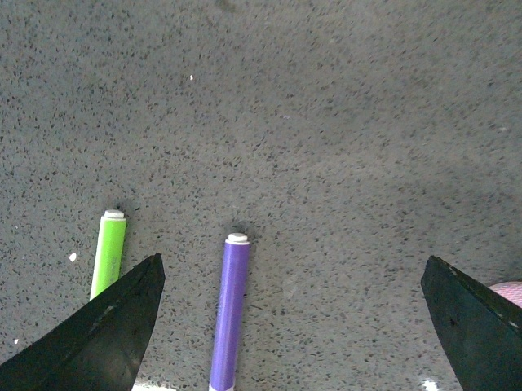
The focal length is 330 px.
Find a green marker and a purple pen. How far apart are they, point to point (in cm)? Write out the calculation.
Green marker: at (112, 223), depth: about 20.4 cm
Purple pen: at (236, 244), depth: about 19.9 cm
Gap in the image plane: about 8.0 cm
Depth gap = 20.4 - 19.9 = 0.5 cm
Total distance = sqrt(gap in the image plane^2 + depth gap^2) = sqrt(8.0^2 + 0.5^2) = 8.0 cm
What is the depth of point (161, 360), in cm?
21.1
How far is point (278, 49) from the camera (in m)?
0.21
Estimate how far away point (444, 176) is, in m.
0.21
